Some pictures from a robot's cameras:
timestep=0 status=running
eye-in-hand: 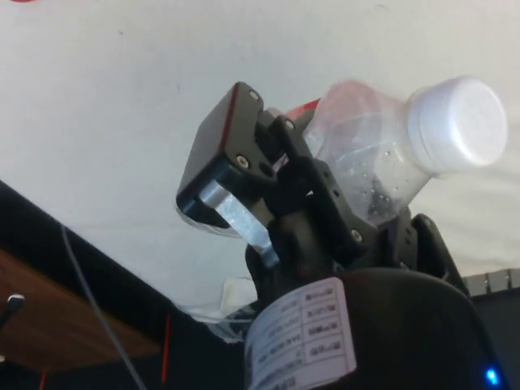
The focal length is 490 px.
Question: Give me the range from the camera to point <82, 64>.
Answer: About 52.5 cm.

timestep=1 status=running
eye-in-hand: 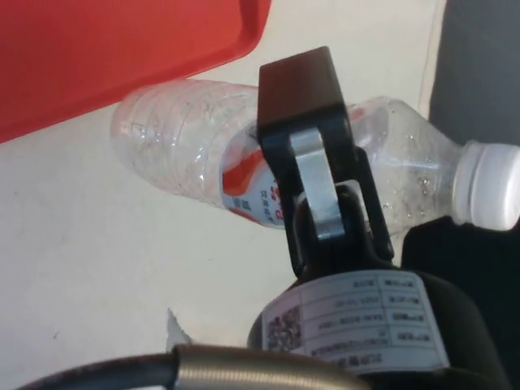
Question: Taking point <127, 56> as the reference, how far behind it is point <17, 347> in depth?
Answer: About 18.5 cm.

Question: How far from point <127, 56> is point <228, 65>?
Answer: About 10.7 cm.

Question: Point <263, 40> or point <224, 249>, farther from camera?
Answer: Point <224, 249>.

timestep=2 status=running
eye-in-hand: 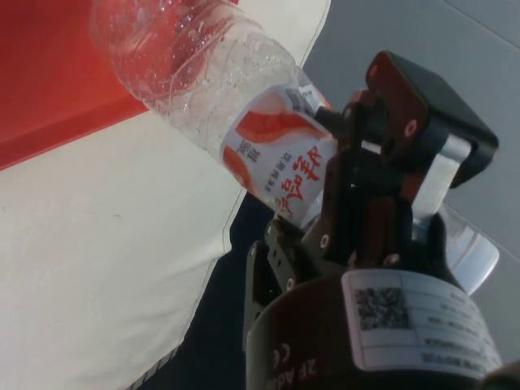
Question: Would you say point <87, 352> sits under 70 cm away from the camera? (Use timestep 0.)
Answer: Nope.

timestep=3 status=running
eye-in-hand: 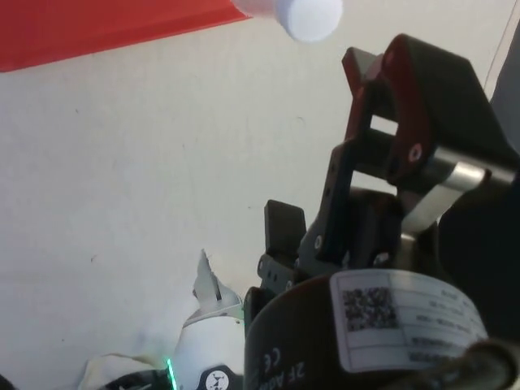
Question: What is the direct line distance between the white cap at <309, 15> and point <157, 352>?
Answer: About 76.2 cm.

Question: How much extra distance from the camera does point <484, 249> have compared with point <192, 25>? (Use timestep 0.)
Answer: About 35.8 cm.

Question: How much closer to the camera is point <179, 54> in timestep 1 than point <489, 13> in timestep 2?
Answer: 59.3 cm.

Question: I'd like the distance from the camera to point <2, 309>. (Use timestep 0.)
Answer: About 105.6 cm.

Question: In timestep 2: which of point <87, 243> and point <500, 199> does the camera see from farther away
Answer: Point <500, 199>.

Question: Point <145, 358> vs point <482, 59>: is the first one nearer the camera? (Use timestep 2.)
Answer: Yep.

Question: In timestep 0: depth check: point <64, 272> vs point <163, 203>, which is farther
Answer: Point <64, 272>.

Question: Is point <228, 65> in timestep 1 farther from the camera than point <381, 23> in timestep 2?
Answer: Nope.

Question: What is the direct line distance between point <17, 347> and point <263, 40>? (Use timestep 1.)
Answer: About 50.0 cm.

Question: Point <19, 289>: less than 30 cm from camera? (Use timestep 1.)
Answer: Nope.

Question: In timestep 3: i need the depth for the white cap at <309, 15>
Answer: About 24.6 cm.

